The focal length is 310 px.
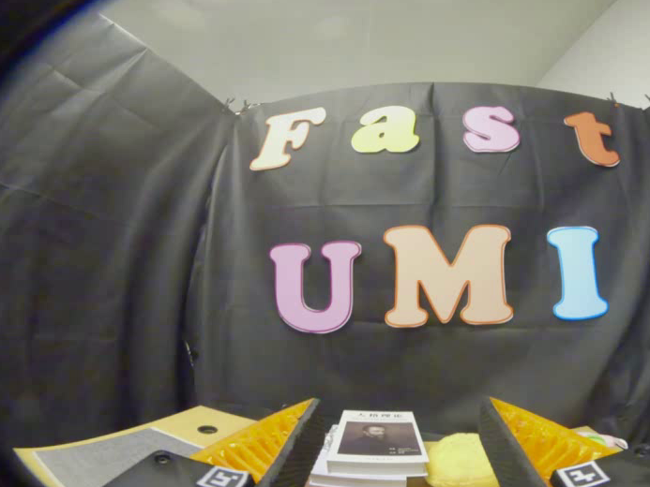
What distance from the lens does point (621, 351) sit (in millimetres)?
511

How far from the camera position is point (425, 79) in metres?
1.281

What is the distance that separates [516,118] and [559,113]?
179 mm

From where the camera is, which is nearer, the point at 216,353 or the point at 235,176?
the point at 216,353

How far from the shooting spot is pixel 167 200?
3.336 ft

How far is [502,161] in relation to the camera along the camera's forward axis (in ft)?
2.705

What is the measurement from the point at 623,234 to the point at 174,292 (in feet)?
4.850

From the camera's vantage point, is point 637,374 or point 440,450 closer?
point 440,450

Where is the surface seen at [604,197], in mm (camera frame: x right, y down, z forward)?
(830, -211, 651)

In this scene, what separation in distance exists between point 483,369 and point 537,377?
0.543 ft

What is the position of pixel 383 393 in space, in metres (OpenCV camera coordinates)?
(0.151, 0.506, 0.793)

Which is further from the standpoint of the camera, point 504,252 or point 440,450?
point 504,252

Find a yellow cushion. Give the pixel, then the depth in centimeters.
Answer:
(461, 464), 33.5 centimeters

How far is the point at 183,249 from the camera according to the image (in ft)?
3.434

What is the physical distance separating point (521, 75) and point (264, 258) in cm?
158.3

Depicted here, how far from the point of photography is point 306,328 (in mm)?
939

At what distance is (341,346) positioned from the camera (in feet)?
2.888

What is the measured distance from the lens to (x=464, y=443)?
38.6cm
